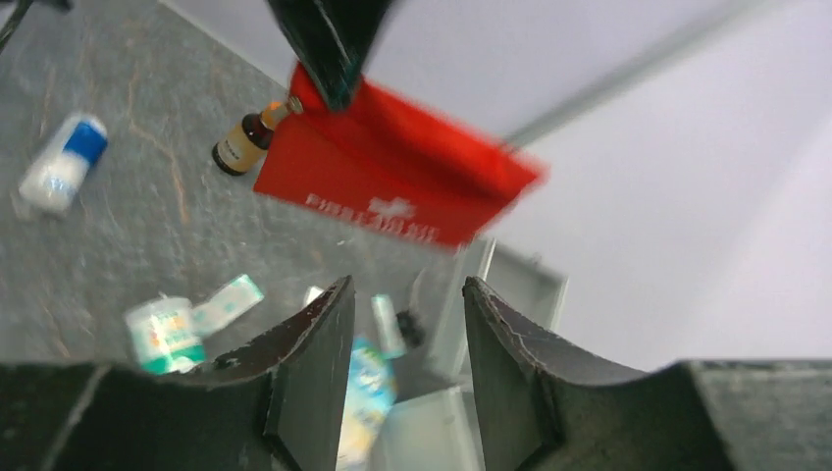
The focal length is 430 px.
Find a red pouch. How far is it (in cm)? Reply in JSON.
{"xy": [374, 164], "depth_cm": 29.7}
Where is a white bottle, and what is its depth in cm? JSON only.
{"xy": [50, 183], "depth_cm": 30.8}
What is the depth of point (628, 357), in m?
0.640
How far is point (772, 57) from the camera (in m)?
0.661
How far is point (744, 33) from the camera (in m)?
0.698
